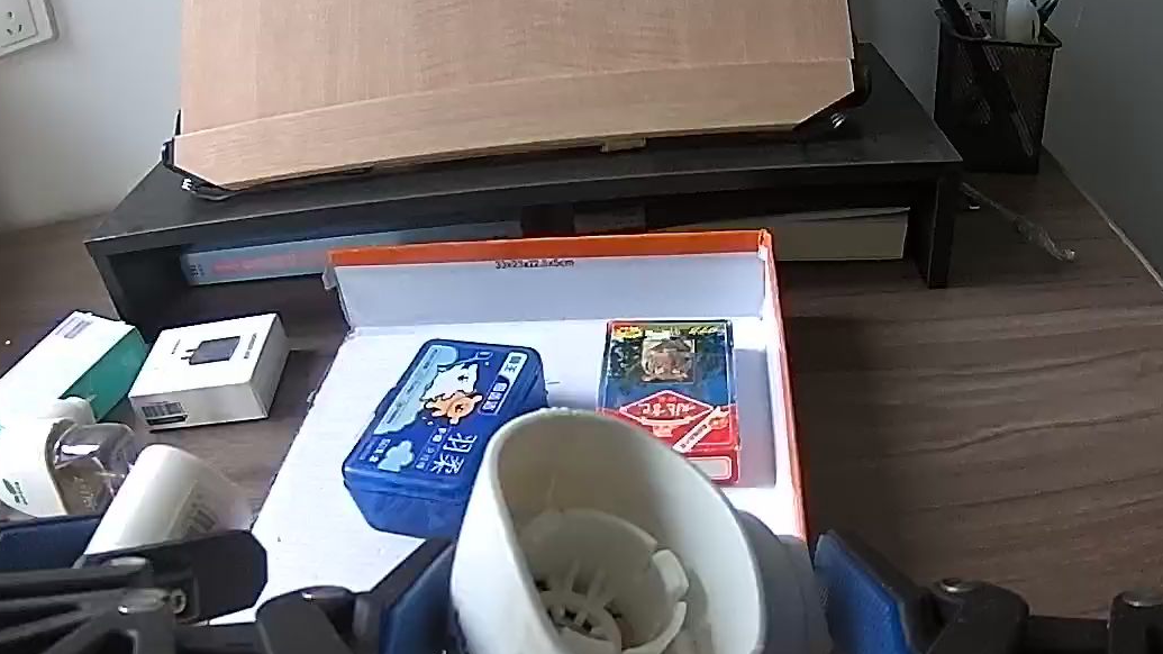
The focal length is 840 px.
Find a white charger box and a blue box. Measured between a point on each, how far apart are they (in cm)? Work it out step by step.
White charger box: at (209, 370), depth ≈ 39.2 cm
Blue box: at (415, 462), depth ≈ 31.4 cm
Offset in the image plane ≈ 13.7 cm
Depth offset = 39.2 - 31.4 = 7.8 cm
Distance = sqrt(offset in the image plane^2 + depth offset^2) = sqrt(13.7^2 + 7.8^2) = 15.8 cm
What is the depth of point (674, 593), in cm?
11.6
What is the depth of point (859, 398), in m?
0.375
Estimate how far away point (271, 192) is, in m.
0.428
